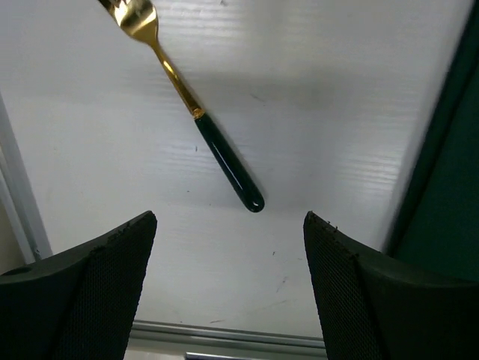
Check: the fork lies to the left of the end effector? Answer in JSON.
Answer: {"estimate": true}
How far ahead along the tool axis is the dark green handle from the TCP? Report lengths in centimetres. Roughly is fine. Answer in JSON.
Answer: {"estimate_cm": 6}
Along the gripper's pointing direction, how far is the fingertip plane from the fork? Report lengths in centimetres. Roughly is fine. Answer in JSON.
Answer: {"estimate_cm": 10}
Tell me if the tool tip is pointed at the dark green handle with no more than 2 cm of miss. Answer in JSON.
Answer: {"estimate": false}
